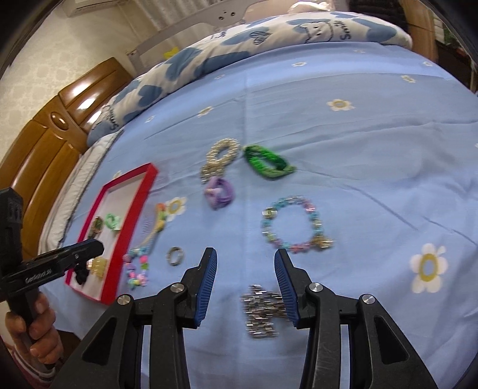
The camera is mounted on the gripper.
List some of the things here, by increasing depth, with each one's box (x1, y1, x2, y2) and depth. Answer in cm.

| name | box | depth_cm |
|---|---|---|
| silver metal bracelet | [241, 285, 287, 339] | 14.6 |
| colorful beaded bracelet | [262, 196, 333, 253] | 16.1 |
| ring | [166, 247, 184, 266] | 21.1 |
| purple hair tie | [204, 176, 234, 209] | 23.0 |
| colorful beaded bracelet | [123, 203, 167, 289] | 23.7 |
| colorful beaded bracelet | [243, 145, 296, 179] | 25.7 |
| green hair tie | [104, 213, 121, 231] | 29.3 |
| red box | [65, 163, 158, 304] | 35.9 |

